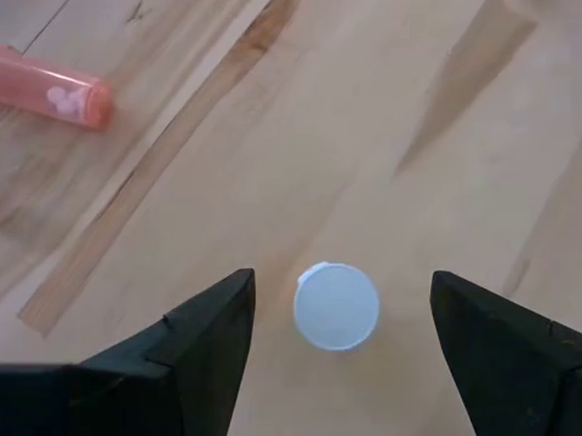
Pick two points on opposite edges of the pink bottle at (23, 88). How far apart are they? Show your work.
Actual size ≈ 2.4 cm
Edge pixels: (17, 107), (33, 58)
Size in the image = sqrt((33 - 17)^2 + (107 - 58)^2) = 52 px
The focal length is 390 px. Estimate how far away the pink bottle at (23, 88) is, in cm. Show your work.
Depth = focal length * actual size / size in the image = 390 * 2.4 / 52 = 18.0 cm
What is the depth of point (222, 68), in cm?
20.5
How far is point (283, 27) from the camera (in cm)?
21.2
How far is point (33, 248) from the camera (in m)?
0.182
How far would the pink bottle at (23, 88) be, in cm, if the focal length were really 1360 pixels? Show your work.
Depth = focal length * actual size / size in the image = 1360 * 2.4 / 52 = 62.8 cm
